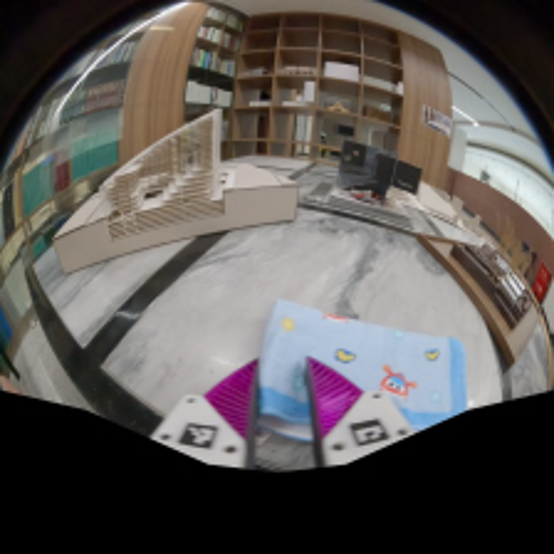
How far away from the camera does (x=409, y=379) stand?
0.168 m

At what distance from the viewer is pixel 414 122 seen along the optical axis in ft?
5.601

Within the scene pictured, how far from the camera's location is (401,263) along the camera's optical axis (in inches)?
15.12

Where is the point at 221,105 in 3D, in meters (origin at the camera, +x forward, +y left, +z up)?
(1.982, 0.700, 2.140)

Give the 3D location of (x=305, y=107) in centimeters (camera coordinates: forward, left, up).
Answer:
(207.9, -35.2, 212.4)

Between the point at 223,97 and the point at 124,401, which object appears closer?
the point at 124,401

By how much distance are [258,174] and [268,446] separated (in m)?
0.553

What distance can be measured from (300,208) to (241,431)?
560 millimetres

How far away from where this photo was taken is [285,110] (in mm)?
2315

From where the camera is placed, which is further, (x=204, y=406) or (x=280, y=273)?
(x=280, y=273)

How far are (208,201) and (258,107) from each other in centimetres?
289.5

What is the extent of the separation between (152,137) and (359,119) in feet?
7.989

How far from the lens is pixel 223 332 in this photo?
232mm

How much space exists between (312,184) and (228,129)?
241.7 cm

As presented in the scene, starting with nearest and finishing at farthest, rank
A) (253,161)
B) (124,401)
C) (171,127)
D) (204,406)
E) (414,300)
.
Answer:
1. (204,406)
2. (124,401)
3. (414,300)
4. (253,161)
5. (171,127)

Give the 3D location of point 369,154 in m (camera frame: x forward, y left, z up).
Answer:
(0.671, -0.350, 0.462)

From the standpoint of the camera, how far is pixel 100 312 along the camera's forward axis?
0.223m

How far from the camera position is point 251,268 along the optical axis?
33.2 cm

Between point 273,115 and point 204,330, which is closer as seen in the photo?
point 204,330

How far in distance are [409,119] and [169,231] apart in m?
2.940

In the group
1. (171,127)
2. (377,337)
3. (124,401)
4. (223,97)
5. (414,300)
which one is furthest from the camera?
(223,97)

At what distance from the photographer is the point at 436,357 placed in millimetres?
187

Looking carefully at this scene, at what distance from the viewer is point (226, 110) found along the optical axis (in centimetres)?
214.7
